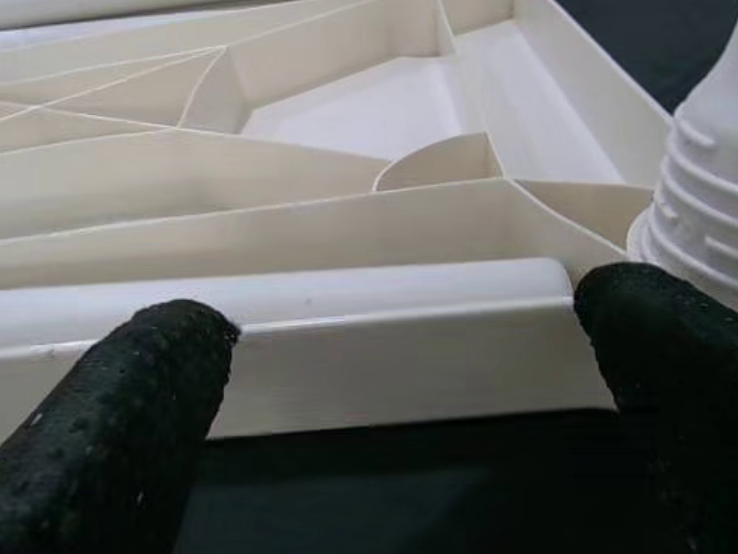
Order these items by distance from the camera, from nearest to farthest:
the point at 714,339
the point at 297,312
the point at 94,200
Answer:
the point at 714,339 < the point at 297,312 < the point at 94,200

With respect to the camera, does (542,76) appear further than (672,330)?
Yes

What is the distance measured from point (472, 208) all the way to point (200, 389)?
0.078 meters

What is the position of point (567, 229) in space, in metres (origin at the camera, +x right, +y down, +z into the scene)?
(0.041, -0.010, 0.124)

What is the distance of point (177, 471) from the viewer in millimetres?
80

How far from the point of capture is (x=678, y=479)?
0.075 m

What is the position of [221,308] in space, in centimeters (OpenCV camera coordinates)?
(-2.9, 0.6, 12.2)

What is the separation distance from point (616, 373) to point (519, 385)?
1.22 inches

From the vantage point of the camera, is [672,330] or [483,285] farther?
[483,285]

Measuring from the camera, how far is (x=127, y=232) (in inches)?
5.88

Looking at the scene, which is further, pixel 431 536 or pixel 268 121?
pixel 268 121

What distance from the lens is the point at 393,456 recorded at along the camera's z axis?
0.446 ft

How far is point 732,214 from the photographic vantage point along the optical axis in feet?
0.333

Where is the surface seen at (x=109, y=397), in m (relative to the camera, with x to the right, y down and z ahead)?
(-0.028, 0.013, 0.067)

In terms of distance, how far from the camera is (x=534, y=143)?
0.760ft

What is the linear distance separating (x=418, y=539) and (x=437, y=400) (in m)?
0.029

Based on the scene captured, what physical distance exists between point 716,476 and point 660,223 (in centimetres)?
6.3

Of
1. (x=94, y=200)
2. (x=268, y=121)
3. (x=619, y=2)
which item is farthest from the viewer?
(x=619, y=2)

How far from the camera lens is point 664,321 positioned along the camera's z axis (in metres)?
0.078

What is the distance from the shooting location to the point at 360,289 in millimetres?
124

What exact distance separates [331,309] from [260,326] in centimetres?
1.4

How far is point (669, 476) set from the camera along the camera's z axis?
77 mm

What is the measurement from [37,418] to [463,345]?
7.2cm
